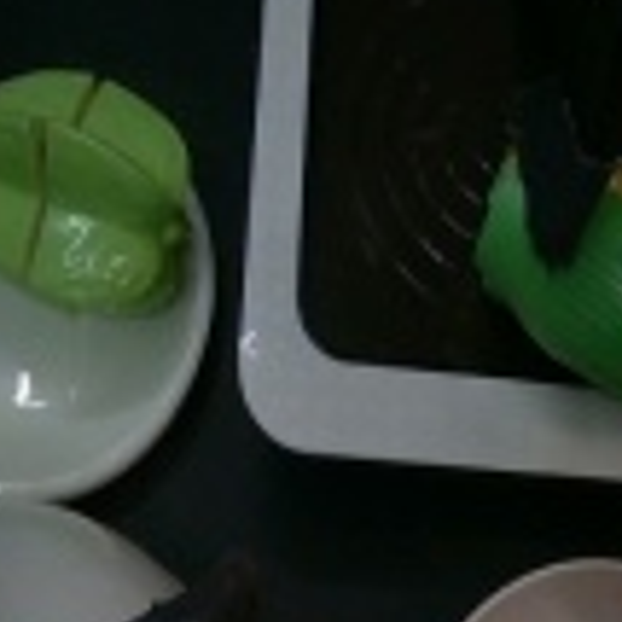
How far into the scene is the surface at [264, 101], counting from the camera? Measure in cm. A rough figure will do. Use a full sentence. The distance from the camera to the surface at [264, 101] is 28 cm.
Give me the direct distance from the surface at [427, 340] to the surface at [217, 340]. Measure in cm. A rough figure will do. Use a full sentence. The Euclidean distance from the surface at [427, 340] to the surface at [217, 340] measures 7 cm.
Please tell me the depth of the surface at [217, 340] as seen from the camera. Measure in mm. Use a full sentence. The surface at [217, 340] is at a depth of 283 mm.
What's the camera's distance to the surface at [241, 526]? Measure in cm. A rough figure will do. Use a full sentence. Along the camera's viewing axis, the surface at [241, 526] is 26 cm out.
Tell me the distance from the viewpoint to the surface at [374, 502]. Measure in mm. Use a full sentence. The distance between the lens and the surface at [374, 502] is 269 mm.
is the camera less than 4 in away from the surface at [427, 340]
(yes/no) No.
